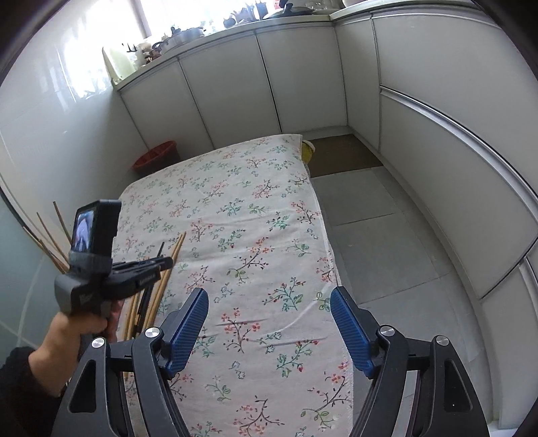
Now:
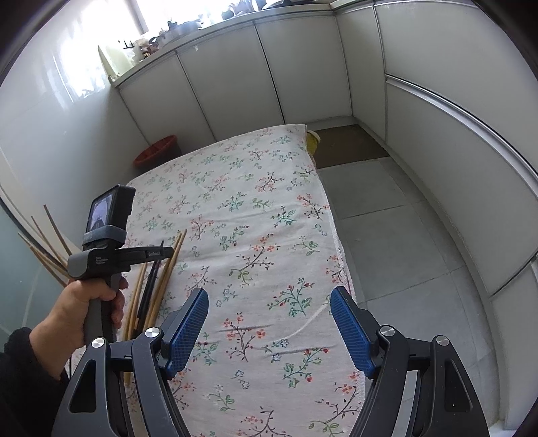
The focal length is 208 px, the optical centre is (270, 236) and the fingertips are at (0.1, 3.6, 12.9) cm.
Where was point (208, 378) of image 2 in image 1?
[206, 369]
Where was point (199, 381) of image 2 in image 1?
[197, 373]
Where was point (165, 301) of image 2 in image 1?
[165, 298]
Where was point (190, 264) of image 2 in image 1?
[190, 264]
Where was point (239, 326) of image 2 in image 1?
[235, 321]
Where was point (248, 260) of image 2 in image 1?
[245, 261]
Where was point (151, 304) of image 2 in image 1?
[151, 302]
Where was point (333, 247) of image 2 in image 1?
[324, 249]
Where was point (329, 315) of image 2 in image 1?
[319, 310]
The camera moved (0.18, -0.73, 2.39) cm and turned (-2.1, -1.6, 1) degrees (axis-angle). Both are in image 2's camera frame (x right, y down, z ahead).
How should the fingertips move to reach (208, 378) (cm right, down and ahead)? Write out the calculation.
Same point in image 1: (206, 369)
Lens distortion: too large to triangulate
Depth by eye ~ 19.0 cm
Right of the camera ~ -7.0 cm
Down from the camera ~ 16.3 cm
Offset = (right, down, depth) - fingertips = (-7.0, 16.3, 19.0) - (0.1, 3.6, 12.9) = (-7.1, 12.7, 6.1) cm
Would closing now pinch that exact spot? no
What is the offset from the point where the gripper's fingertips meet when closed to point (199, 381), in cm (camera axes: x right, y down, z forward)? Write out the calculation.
Same point in image 1: (197, 373)
Lens distortion: too large to triangulate
Depth by eye ~ 18.9 cm
Right of the camera ~ -8.3 cm
Down from the camera ~ 17.0 cm
Offset = (right, down, depth) - fingertips = (-8.3, 17.0, 18.9) - (0.1, 3.6, 12.9) = (-8.4, 13.4, 6.0) cm
Would closing now pinch that exact spot? no
